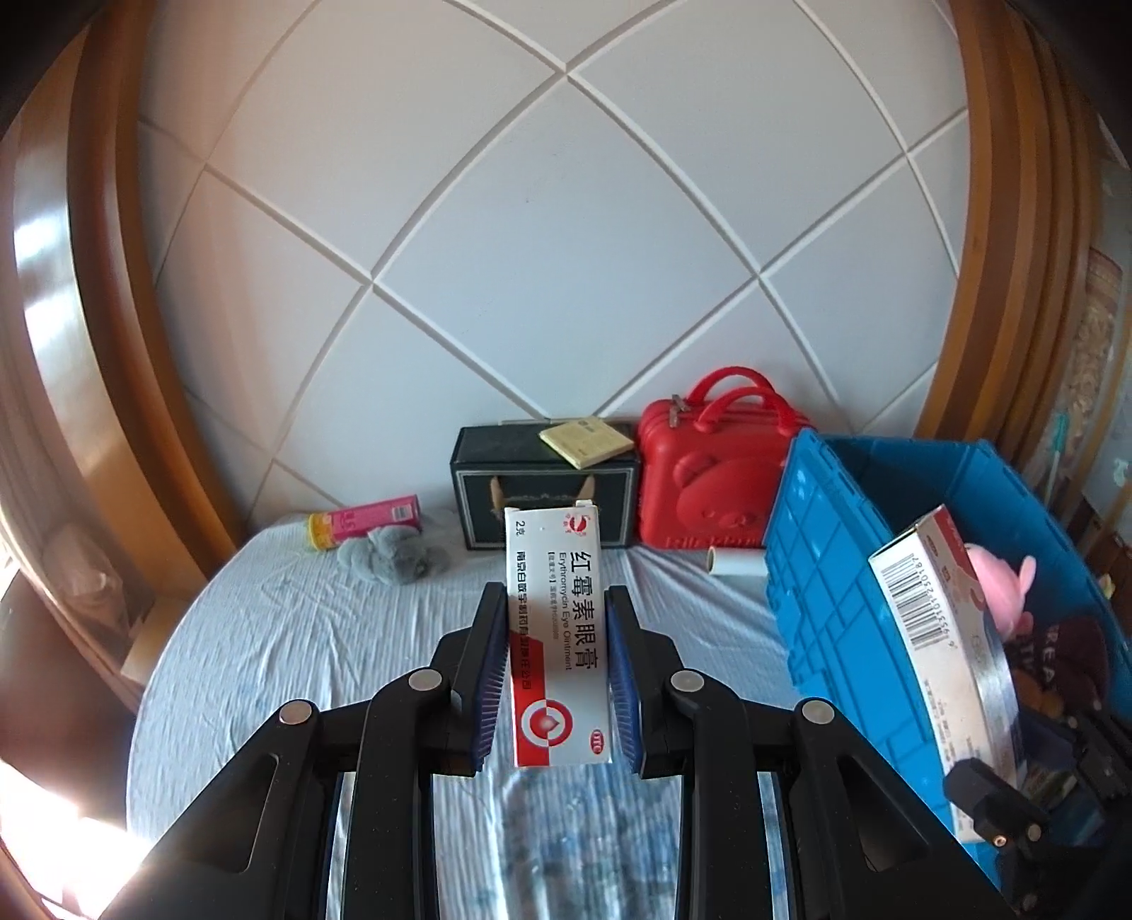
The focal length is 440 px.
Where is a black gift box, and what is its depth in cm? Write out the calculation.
Position in the image: (501, 464)
Endpoints: (454, 487), (638, 483)
Size in pixels = √((638 - 454)² + (487 - 483)²) = 184 px
True size ≈ 28.3 cm
Depth = focal length · true size / size in pixels = 440 · 28.3 / 184 = 67.7 cm
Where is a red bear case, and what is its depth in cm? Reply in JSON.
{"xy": [713, 458], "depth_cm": 59.9}
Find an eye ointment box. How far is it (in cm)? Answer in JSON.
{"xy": [556, 608], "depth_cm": 11.3}
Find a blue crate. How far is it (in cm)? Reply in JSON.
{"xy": [850, 493], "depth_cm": 37.5}
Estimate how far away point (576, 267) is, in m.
0.59
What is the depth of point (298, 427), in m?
0.73
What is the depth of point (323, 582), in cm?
68.4
